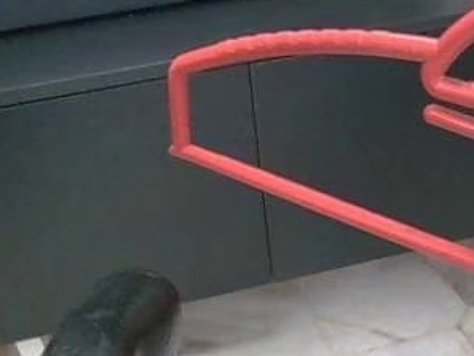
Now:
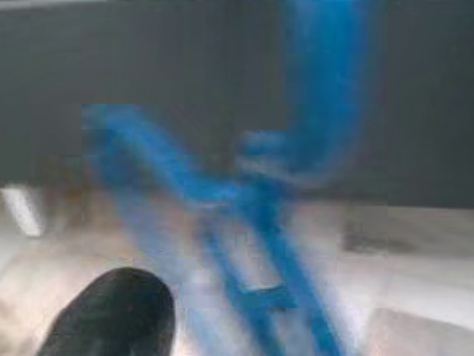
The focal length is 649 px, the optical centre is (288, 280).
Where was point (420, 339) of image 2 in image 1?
out of view
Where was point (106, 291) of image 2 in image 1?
on the gripper
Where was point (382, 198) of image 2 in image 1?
hidden
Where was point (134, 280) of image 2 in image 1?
on the gripper
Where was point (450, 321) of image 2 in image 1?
out of view
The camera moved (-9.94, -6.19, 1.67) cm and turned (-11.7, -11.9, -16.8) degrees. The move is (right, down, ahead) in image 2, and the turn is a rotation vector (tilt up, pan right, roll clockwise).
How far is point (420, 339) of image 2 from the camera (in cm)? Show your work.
Same point in image 1: out of view, so can't triangulate
Depth by eye ≈ 93.7 cm
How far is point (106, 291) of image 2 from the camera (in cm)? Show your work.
Same point in image 1: it moves with the camera, so can't triangulate
Depth by eye ≈ 9.3 cm
